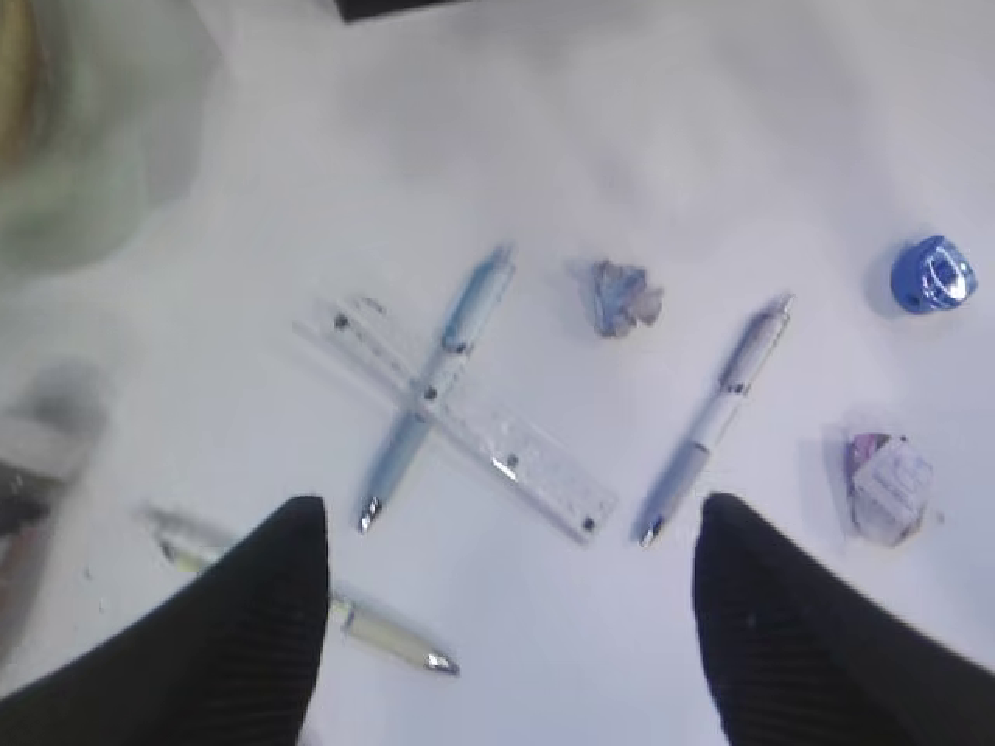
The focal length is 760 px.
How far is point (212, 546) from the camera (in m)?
0.309
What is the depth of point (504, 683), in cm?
34.2
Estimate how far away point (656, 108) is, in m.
0.388
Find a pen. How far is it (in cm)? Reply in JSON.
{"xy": [765, 333], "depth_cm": 38.3}
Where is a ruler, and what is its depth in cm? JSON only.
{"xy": [358, 330], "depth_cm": 33.6}
